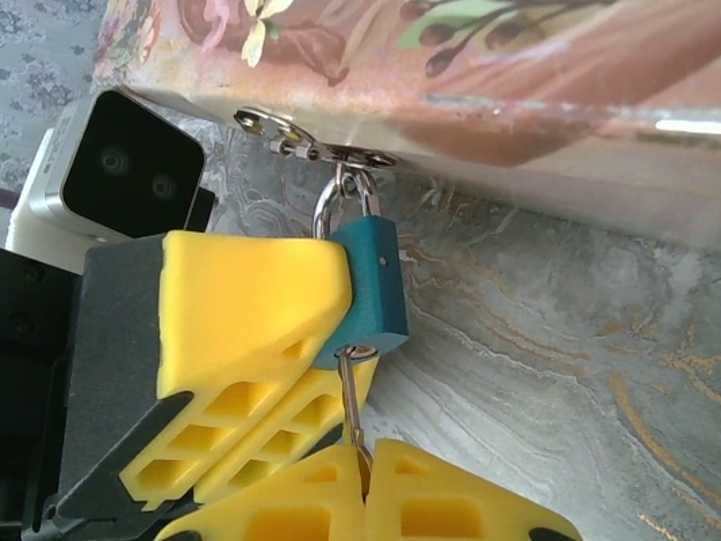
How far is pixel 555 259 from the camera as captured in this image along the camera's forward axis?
0.445 feet

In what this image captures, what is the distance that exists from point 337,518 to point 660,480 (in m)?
0.079

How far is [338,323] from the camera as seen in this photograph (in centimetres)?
10.2

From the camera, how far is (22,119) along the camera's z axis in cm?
60.4

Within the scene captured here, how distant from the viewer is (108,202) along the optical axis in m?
0.157

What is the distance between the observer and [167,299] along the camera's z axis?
0.320 feet

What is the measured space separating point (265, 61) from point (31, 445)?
10.2 cm

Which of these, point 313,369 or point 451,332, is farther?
point 451,332

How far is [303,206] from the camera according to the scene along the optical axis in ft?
0.741

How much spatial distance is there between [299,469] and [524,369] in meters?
0.077

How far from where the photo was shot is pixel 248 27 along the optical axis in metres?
0.101

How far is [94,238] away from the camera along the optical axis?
0.163m

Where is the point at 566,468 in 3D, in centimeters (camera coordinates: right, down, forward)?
(4.9, 4.7, 12.4)

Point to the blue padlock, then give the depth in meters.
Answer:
(372,300), 0.099 meters

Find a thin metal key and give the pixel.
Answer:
[353,405]

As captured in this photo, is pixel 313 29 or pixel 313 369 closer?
pixel 313 29

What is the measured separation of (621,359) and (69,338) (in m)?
0.132

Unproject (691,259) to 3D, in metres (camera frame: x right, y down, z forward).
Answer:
(0.071, -0.002, 0.112)

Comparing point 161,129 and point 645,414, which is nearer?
point 645,414
